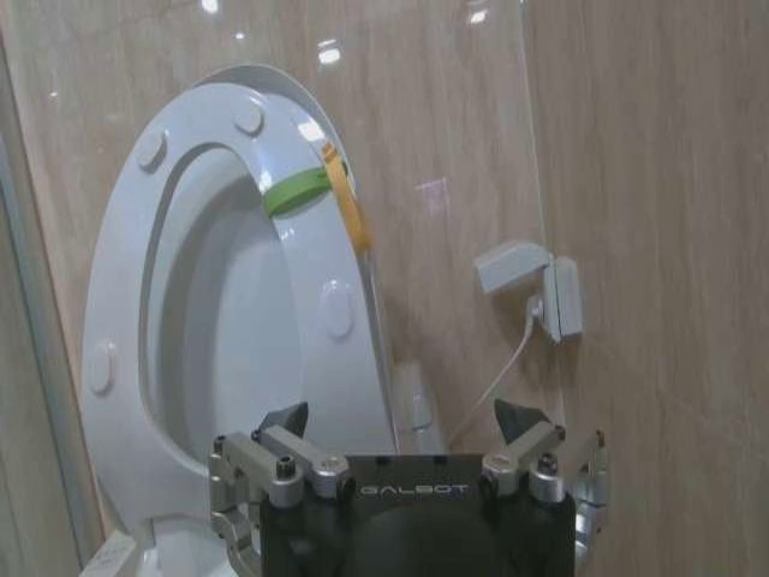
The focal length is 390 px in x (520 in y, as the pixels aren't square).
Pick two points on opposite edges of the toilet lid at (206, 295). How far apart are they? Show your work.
Physical size ≈ 34.4 cm
Edge pixels: (85, 318), (359, 268)
Size in pixels = √((359 − 85)² + (318 − 268)²) = 279 px
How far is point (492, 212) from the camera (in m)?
0.801
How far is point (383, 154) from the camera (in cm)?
81.6
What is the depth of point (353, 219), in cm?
44.4
